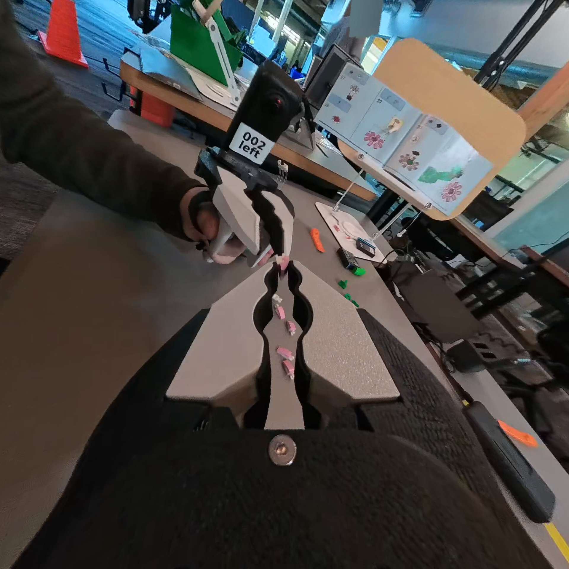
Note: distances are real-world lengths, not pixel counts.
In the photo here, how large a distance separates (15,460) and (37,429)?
0.02m

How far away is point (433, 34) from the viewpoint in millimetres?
4155

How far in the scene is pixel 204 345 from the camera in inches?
3.15

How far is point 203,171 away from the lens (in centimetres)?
18.6

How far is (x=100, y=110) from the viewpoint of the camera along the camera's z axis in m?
1.89

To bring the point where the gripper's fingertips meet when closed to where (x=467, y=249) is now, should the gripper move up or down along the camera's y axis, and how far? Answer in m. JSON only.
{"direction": "up", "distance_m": 0.214}

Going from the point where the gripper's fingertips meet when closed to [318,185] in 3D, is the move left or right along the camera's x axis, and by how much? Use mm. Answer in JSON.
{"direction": "right", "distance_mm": 112}

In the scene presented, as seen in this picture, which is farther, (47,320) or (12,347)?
(47,320)

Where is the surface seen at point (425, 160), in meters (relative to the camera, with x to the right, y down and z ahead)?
(0.302, -0.267, 0.512)

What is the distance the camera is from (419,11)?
4.49 metres

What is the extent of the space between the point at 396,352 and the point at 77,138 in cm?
36.4

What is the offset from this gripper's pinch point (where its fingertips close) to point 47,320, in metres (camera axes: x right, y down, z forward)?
(-0.191, 0.043, 0.039)

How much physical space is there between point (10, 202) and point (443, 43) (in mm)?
6000

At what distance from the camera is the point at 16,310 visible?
0.19 metres

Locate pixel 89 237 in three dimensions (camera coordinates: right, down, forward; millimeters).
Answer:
(-213, -52, 262)

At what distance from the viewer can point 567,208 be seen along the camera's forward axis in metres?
2.78

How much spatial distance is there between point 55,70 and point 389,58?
2862 millimetres

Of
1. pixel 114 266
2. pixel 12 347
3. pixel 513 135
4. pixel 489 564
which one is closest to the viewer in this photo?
pixel 489 564

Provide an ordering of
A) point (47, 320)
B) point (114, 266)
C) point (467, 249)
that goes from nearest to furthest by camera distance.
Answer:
1. point (47, 320)
2. point (114, 266)
3. point (467, 249)

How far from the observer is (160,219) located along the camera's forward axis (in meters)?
0.28

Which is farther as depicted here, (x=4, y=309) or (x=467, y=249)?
(x=467, y=249)

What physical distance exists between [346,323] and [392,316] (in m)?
0.43

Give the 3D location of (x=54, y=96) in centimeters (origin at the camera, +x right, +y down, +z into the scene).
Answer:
(-24.6, -20.2, 25.6)

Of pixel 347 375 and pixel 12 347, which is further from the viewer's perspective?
pixel 12 347

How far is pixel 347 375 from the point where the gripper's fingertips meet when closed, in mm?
94

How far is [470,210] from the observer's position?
2330mm

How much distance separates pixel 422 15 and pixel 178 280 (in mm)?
7041
